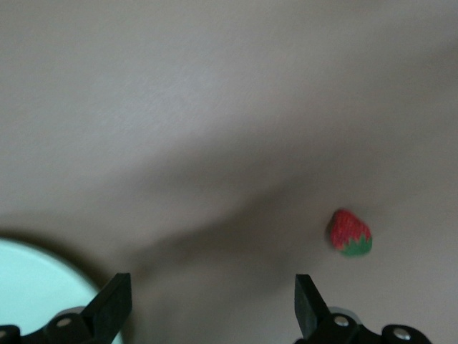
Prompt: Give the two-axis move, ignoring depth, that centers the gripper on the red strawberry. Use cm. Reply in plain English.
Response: Before approaching the red strawberry, the arm must first move 10.5 cm to the right and 1.1 cm up.

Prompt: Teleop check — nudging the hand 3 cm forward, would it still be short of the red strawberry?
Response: Yes.

